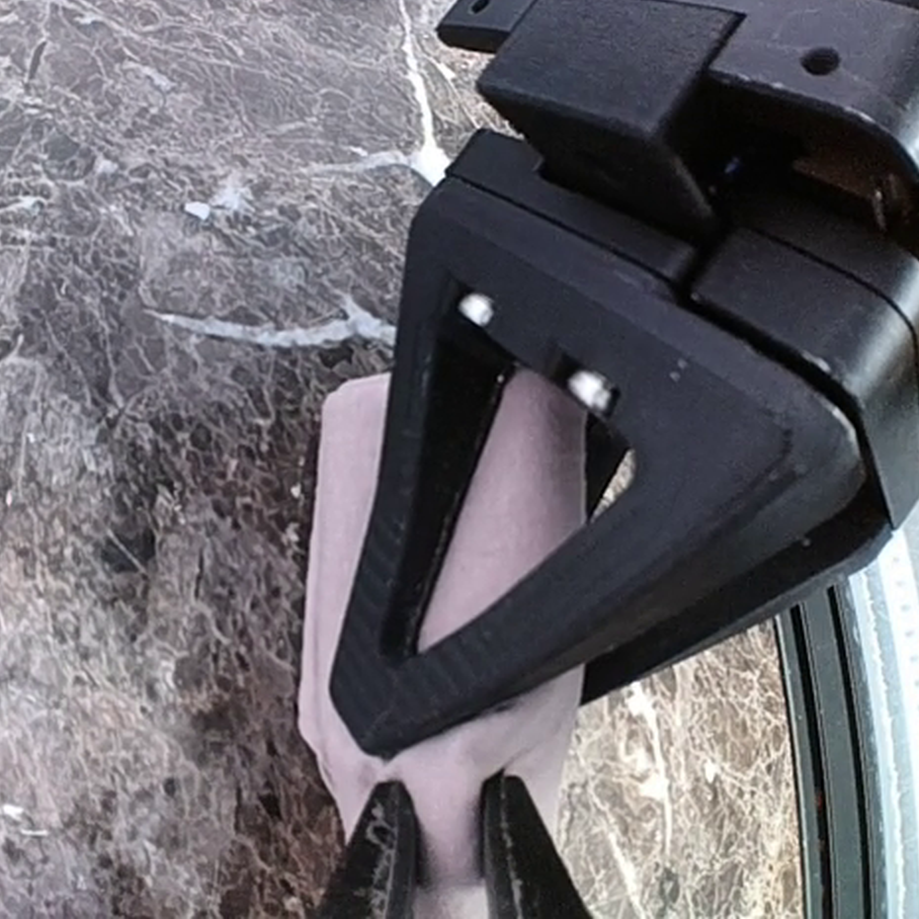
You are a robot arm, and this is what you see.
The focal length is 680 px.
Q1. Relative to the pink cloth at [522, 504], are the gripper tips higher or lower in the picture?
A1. lower

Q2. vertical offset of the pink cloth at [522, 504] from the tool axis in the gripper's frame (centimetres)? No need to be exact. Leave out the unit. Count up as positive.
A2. 5

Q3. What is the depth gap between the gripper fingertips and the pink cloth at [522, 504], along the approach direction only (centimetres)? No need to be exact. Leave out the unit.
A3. 1

